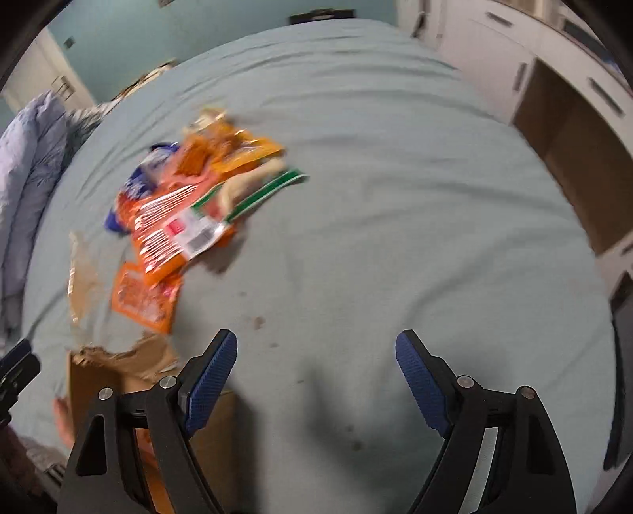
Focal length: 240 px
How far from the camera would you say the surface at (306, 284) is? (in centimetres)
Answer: roughly 21.5 centimetres
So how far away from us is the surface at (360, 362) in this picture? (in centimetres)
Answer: roughly 18.3 centimetres
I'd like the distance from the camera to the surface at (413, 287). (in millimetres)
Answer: roughly 197 millimetres
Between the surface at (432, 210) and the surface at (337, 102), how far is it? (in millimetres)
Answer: roughly 223 millimetres
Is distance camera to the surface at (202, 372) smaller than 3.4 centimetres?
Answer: nope
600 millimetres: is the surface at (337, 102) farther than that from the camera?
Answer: nope
